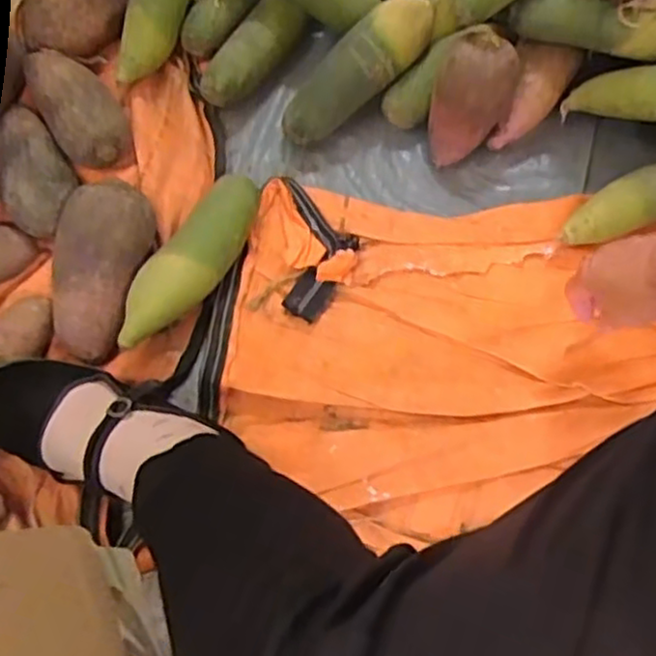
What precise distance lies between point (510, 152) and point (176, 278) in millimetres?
372

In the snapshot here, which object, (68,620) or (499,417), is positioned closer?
(68,620)

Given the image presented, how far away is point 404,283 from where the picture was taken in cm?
68.8

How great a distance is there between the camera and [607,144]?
0.74 m

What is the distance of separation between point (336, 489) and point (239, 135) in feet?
1.27

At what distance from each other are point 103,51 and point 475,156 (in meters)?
0.42

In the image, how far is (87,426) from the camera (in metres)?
0.57

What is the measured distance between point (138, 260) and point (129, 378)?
0.11 m

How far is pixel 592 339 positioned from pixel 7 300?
22.22 inches

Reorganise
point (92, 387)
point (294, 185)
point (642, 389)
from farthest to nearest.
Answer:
point (294, 185), point (642, 389), point (92, 387)

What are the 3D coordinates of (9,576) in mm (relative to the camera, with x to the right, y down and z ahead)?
(-124, 97, 277)

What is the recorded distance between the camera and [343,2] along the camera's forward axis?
716 millimetres

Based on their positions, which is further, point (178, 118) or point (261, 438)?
point (178, 118)

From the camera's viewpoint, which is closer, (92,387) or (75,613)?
(75,613)

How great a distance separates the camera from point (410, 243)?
0.70 meters

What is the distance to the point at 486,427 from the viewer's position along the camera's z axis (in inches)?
25.25

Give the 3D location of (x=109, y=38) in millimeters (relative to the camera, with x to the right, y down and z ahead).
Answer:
(-238, -315, 760)

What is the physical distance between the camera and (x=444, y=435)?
640 millimetres

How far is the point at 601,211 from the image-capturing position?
66.6cm

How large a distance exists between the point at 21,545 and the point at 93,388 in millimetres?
306

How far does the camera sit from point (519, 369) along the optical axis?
660mm

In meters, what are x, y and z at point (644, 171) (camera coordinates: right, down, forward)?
(0.303, -0.150, 0.665)

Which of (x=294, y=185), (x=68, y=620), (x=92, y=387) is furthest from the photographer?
(x=294, y=185)
